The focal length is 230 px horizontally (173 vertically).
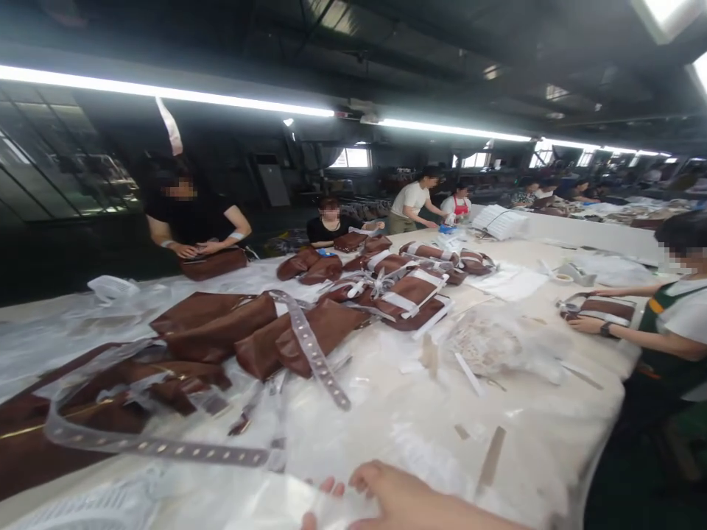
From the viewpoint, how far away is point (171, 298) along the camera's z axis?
4.724 ft

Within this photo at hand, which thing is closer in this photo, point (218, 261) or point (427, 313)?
point (427, 313)

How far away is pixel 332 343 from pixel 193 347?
42.2cm

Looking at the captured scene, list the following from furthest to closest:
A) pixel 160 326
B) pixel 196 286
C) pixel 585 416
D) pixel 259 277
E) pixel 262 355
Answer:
pixel 259 277
pixel 196 286
pixel 160 326
pixel 262 355
pixel 585 416

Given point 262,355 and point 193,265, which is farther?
point 193,265

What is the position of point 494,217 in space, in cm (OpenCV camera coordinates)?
(120.0, -54.5, 177.8)

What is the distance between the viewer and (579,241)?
1.510m

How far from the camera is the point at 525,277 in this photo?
1.245 metres

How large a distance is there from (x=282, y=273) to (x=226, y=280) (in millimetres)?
295

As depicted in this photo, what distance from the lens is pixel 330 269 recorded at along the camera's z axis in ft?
4.643

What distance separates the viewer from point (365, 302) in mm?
989

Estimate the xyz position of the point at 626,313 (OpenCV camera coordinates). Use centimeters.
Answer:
(117.4, 28.2, 77.6)

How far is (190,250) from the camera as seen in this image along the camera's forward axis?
1527 millimetres

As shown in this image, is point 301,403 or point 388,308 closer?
point 301,403

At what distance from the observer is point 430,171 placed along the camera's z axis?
215.7cm

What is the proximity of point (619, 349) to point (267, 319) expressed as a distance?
1.363 meters

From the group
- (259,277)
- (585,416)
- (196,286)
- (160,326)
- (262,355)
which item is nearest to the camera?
(585,416)

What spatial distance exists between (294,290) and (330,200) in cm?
109.2

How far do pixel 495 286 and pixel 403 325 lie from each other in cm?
67.3

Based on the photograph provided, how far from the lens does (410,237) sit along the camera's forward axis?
225.2 cm

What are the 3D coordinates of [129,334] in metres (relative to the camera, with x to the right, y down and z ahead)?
(-0.851, 0.364, 1.132)

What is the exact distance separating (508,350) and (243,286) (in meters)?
1.367

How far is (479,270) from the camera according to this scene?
1.270 meters
